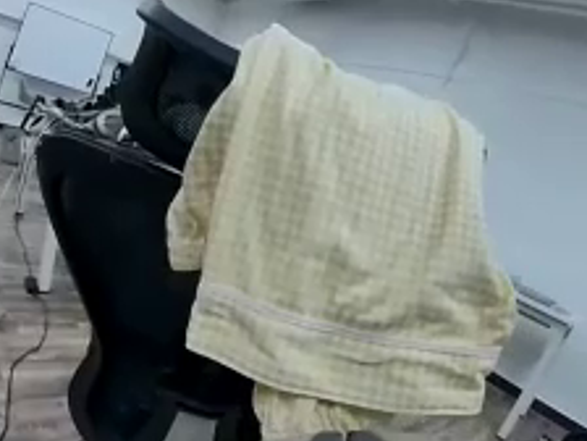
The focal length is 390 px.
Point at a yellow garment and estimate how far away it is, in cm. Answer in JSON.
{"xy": [336, 234], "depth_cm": 19.4}
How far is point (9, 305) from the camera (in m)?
1.370
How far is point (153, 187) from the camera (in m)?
0.351
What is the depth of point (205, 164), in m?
0.202
